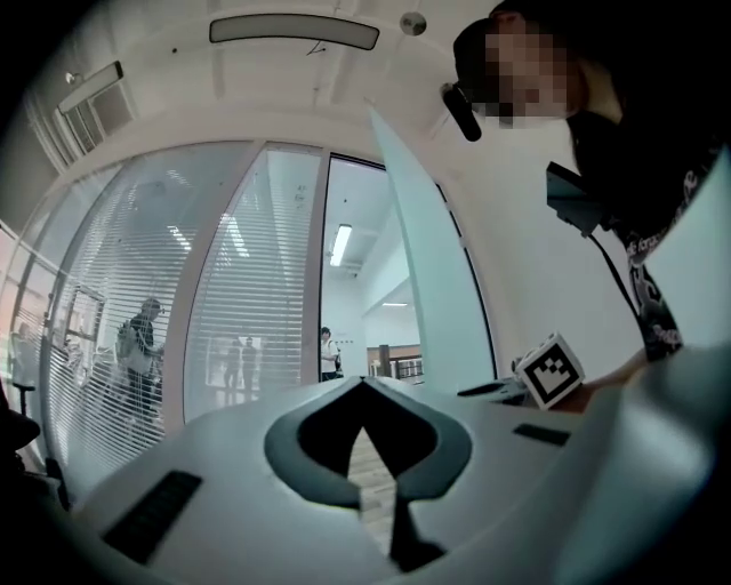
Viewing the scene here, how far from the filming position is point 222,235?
1.799 ft

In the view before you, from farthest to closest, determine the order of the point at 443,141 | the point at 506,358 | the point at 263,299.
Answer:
the point at 443,141 → the point at 506,358 → the point at 263,299

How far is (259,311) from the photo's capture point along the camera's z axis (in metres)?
0.517

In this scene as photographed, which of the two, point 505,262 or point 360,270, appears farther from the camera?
point 360,270

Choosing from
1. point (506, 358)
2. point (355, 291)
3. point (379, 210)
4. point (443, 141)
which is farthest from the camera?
point (355, 291)

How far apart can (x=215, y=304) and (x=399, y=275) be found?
2676 millimetres

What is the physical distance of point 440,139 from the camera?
5.089 feet

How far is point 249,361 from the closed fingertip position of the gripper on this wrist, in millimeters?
527

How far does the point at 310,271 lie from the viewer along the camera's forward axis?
0.620 meters

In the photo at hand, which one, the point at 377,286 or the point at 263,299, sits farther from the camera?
the point at 377,286

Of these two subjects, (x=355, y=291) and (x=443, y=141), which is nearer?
(x=443, y=141)

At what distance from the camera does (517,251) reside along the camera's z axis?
89.2 centimetres

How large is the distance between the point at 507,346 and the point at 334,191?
2.997m

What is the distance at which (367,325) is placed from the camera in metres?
4.502

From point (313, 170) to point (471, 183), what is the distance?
4.298 feet

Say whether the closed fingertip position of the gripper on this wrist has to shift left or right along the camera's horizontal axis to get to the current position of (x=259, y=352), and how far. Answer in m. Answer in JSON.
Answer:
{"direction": "left", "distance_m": 0.336}

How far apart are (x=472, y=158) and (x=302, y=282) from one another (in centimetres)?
178.1

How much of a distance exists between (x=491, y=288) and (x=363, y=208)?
8.805ft

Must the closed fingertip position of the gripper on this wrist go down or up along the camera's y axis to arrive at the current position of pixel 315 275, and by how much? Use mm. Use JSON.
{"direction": "up", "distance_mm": 113}

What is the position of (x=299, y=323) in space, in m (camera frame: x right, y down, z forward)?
(-0.215, 0.105, 0.546)

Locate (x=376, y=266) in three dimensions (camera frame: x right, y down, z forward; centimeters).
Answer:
(25.2, -56.4, 378.5)

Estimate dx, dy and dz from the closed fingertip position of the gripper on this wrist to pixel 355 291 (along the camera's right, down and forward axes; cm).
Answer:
(-25.6, -5.9, 452.9)

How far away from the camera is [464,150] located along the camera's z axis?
1.251 meters

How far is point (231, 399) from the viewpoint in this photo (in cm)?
39.6

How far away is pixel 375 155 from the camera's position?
3.463 feet

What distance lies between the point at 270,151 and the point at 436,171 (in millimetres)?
1328

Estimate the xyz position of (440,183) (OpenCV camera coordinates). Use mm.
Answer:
(619, -896, 1215)
